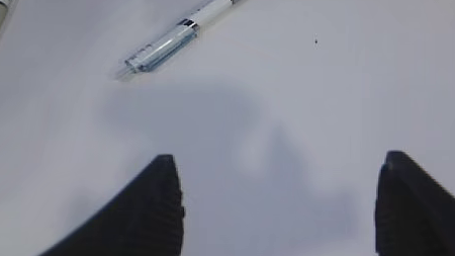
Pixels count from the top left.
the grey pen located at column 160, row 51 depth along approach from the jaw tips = 8 in
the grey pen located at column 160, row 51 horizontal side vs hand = left
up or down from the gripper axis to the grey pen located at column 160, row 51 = down
